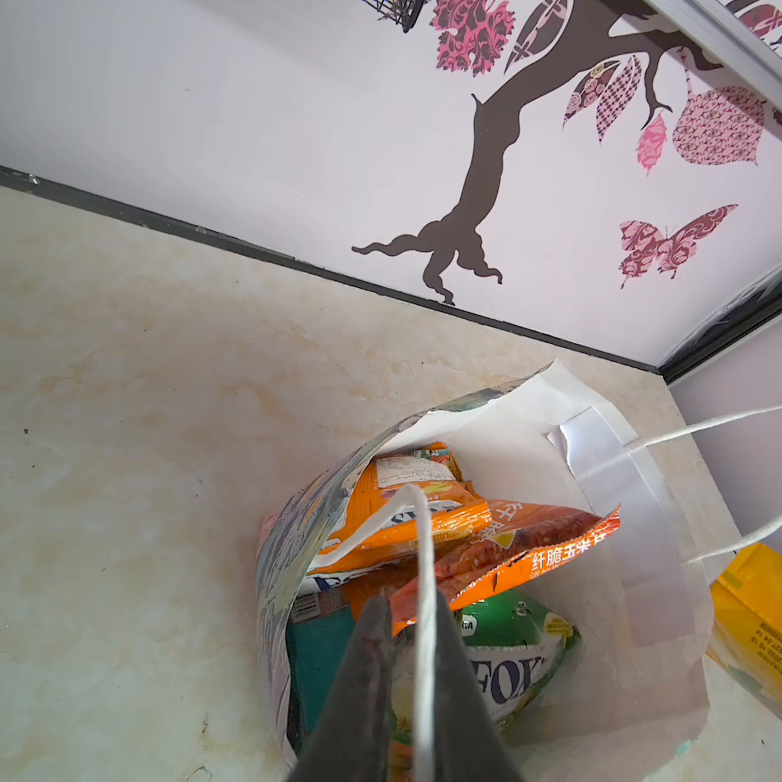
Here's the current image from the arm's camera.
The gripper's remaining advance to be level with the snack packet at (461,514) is 10 centimeters.
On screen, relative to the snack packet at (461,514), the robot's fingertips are lower.
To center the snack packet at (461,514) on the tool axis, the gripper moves 3 centimeters right and 7 centimeters down.
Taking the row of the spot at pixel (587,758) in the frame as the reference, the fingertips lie above it.
